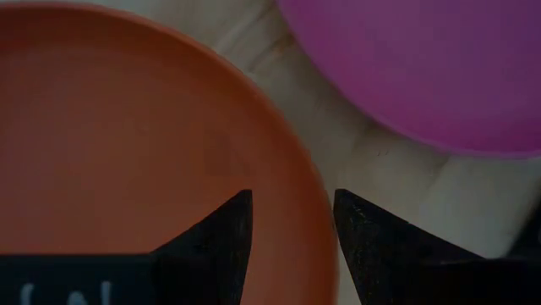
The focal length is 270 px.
If you covered the half of the photo that does show the part of the orange plate at [144, 131], which half would stay visible, right or left? Format: JSON
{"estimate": "right"}
Which way, right or left, should the orange plate at [144, 131] be pushed, as seen from the camera, to bring it to the middle of the picture? Format: JSON
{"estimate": "right"}
